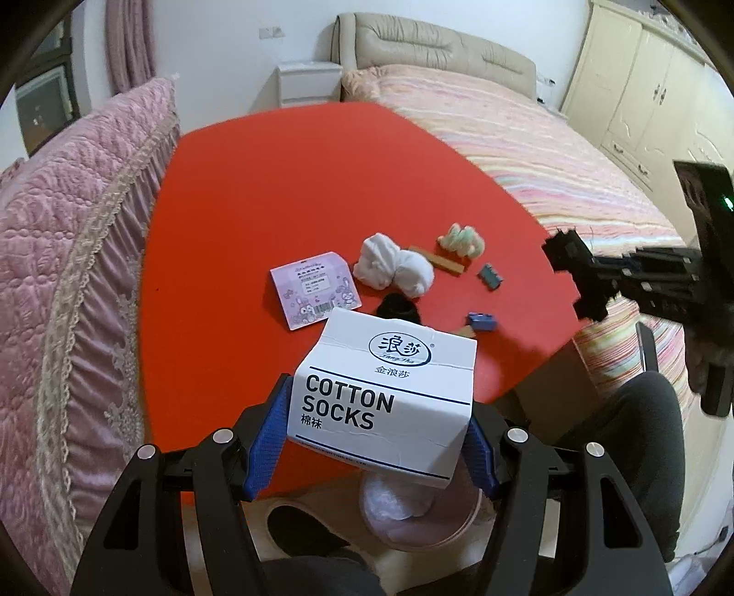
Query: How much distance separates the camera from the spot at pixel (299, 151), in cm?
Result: 39.9
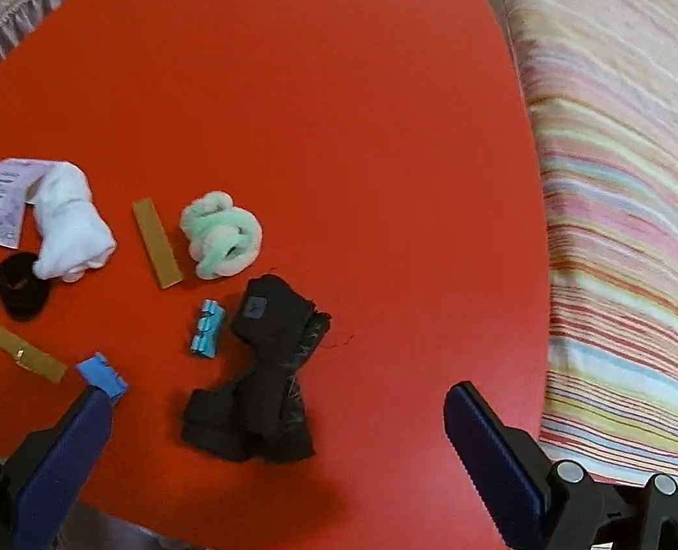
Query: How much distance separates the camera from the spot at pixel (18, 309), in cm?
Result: 16.6
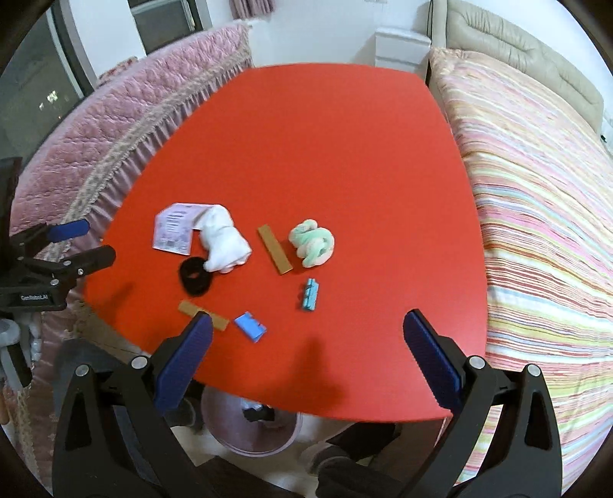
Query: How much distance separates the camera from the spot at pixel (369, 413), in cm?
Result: 15.2
